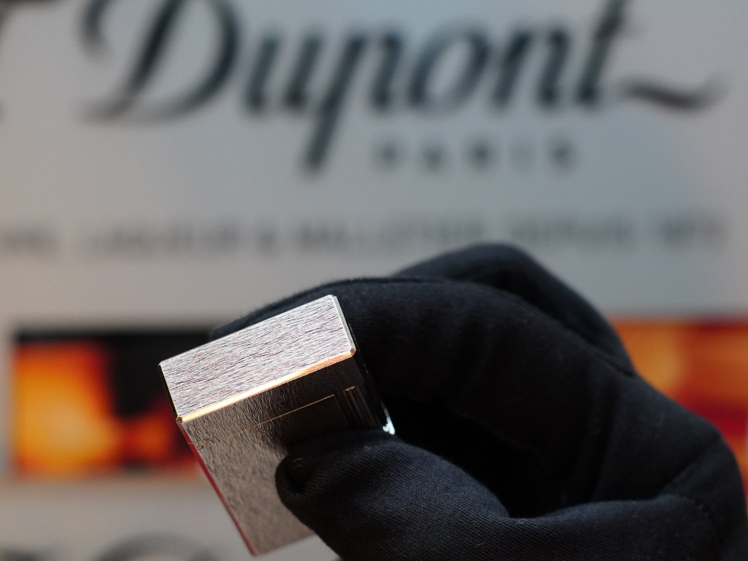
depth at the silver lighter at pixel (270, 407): 25.7 centimetres
